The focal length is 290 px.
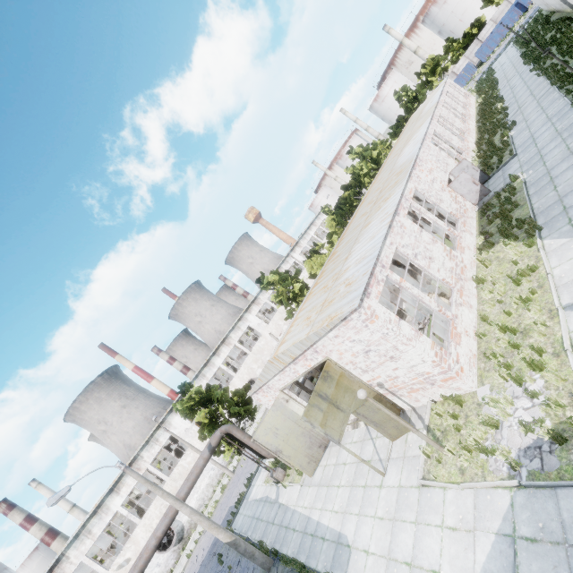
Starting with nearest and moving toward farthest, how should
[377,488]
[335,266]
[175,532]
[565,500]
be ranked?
[565,500], [377,488], [335,266], [175,532]

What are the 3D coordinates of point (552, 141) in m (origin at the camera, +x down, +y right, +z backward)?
(-7.66, 14.02, -15.08)

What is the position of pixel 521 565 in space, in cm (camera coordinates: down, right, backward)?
(578, 487, -594)

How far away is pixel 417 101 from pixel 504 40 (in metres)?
20.1

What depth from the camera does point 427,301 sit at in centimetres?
1117

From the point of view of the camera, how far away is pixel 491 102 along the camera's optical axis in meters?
29.4

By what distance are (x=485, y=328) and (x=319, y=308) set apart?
6.48m

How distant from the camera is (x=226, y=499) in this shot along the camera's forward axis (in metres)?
27.3

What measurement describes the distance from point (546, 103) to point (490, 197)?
8.15 meters

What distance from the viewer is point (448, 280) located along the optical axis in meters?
12.5

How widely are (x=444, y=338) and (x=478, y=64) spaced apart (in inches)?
2730

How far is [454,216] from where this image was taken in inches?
654

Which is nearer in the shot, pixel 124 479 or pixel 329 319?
pixel 329 319

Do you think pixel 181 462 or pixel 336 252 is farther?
pixel 181 462

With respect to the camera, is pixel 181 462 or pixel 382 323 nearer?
pixel 382 323

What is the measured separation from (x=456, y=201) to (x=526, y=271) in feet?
27.9

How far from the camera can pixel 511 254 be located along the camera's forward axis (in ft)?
40.5

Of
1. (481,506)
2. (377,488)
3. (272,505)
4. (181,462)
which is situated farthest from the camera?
(181,462)

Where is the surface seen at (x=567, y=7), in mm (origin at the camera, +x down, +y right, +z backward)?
(-24032, 24186, -24688)

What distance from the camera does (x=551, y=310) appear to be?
8.97m

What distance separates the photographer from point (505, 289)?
1130 cm

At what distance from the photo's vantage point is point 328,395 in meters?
11.5

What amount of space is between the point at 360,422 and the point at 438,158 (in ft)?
60.7
